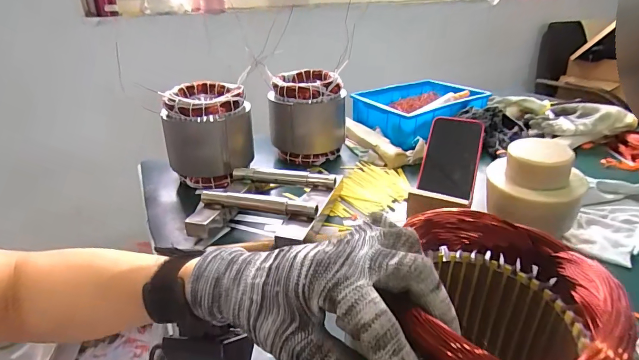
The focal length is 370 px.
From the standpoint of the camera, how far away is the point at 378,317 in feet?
0.579

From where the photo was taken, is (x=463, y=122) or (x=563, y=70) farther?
(x=563, y=70)

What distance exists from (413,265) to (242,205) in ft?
1.203

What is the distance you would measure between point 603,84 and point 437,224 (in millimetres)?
1691

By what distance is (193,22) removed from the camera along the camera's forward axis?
1006 millimetres

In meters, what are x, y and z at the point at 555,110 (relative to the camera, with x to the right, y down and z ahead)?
(0.536, -0.160, 0.857)

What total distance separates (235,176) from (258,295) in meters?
0.426

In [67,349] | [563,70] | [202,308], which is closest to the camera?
[202,308]

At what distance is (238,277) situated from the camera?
8.94 inches

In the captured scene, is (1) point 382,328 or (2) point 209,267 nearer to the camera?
(1) point 382,328

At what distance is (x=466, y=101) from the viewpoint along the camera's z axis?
0.828 metres

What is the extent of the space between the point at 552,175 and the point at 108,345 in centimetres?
110.8

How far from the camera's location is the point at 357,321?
17.7cm

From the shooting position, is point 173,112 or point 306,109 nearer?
point 173,112

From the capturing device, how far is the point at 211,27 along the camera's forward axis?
998 millimetres

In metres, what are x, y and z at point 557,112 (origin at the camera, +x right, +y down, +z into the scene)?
(0.540, -0.155, 0.859)

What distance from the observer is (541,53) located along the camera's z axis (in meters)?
1.703

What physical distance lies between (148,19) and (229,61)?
0.270 m

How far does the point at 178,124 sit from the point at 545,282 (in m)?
0.532

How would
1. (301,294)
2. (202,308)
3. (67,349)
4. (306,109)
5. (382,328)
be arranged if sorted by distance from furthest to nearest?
(67,349) → (306,109) → (202,308) → (301,294) → (382,328)

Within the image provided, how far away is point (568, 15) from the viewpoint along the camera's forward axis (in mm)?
1684

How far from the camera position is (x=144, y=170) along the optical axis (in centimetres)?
74.8

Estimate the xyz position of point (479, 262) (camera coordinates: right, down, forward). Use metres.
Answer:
(0.115, 0.059, 0.278)
